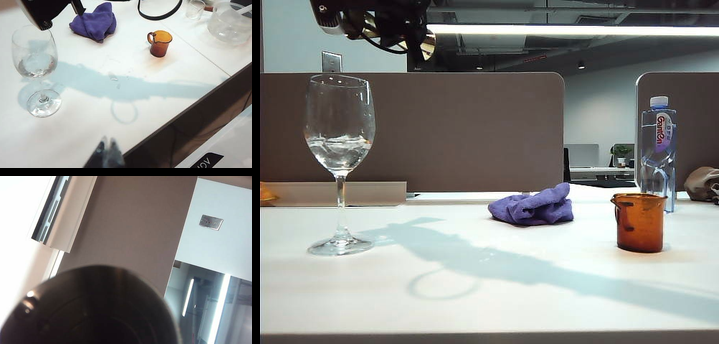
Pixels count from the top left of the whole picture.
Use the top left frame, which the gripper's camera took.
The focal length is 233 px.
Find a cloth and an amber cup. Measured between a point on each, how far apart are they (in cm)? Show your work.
Cloth: pixel (95, 21), depth ≈ 73.6 cm
Amber cup: pixel (161, 43), depth ≈ 66.8 cm
Offset across the image ≈ 21.2 cm
Depth offset = 73.6 - 66.8 = 6.8 cm
Distance = √(offset across the image² + depth offset²) = √(21.2² + 6.8²) = 22.3 cm
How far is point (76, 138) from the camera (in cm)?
49.9
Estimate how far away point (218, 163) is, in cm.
51.0
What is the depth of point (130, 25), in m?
0.810
